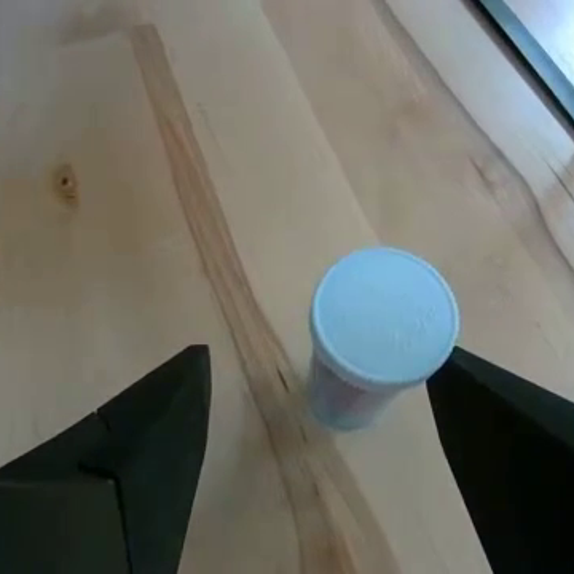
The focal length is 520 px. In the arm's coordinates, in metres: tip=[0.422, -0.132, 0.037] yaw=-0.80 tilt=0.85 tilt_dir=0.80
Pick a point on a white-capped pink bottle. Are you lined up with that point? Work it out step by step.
White-capped pink bottle: pixel (381, 332)
Where the gripper would land if it went straight down: (331, 370)
Gap right in the image ≈ 0.008 m
Gap up in the image ≈ -0.001 m
Image right, in the arm's axes = (cos(yaw), sin(yaw)) = (cos(-0.80), sin(-0.80)) = (0.697, -0.717)
Image up, in the arm's axes = (-sin(yaw), cos(yaw)) = (0.717, 0.697)
Move = gap right * image right + gap up * image up = 0.008 * (0.697, -0.717) + (-0.001) * (0.717, 0.697) = (0.005, -0.006) m
Target = tip + move = (0.422, -0.132) + (0.005, -0.006) = (0.427, -0.138) m
Length of the move = sqrt(0.005^2 + (-0.006)^2) = 0.008 m
Lined up (within 0.02 m)? 0.008 < 0.02, so yes
